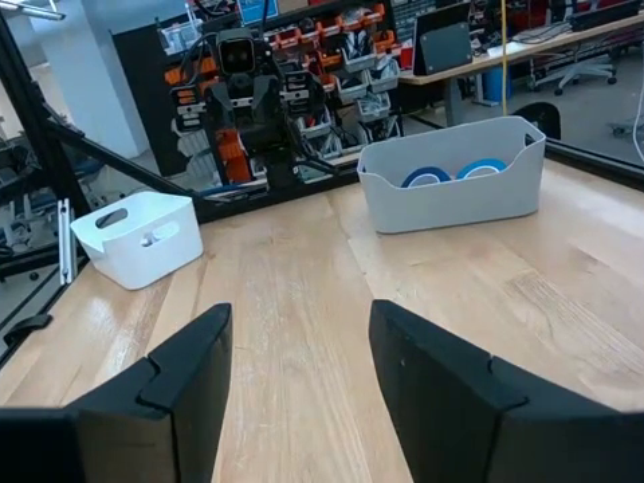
the white bin at [493, 196] lateral side = right
range to the white bin at [493, 196] (meters) = 0.46
